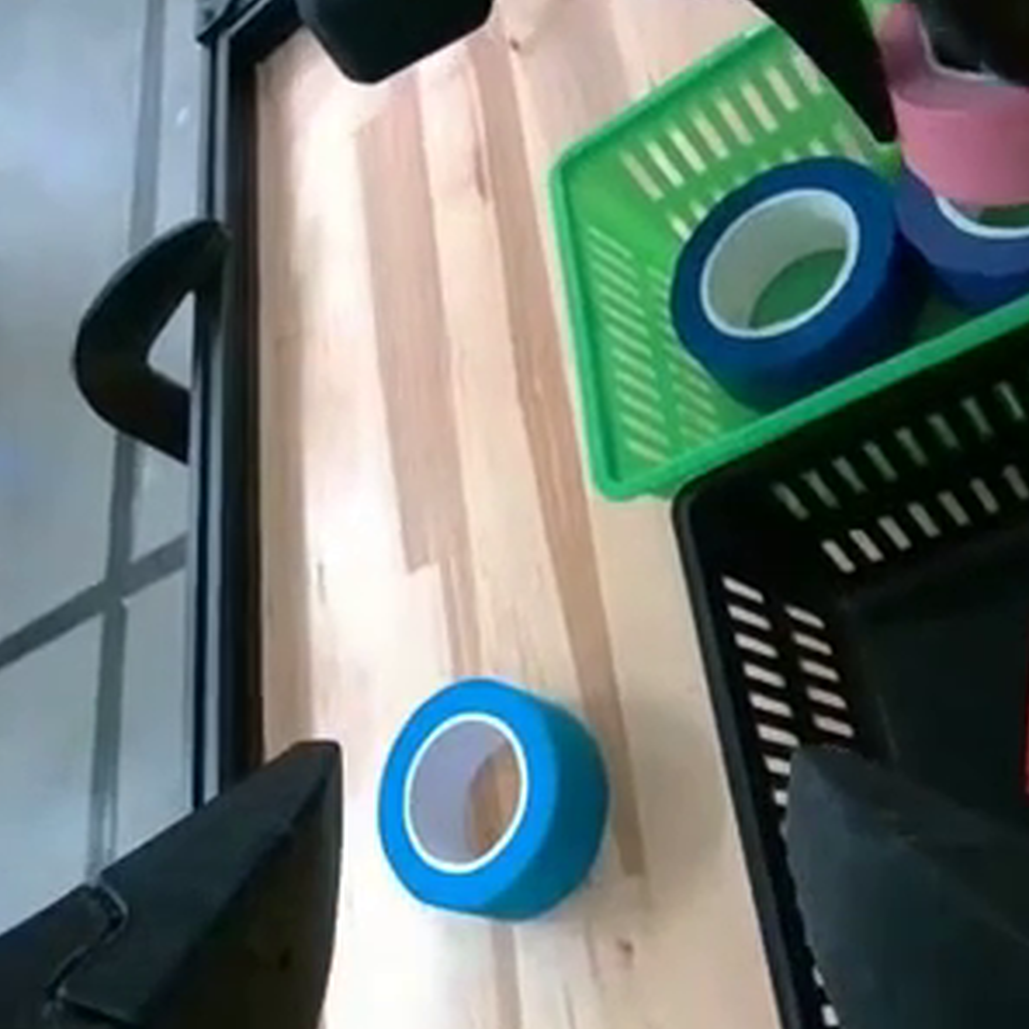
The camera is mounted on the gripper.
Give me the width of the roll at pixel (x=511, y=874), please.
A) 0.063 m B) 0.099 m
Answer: A
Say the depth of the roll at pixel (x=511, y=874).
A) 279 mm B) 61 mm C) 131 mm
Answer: A
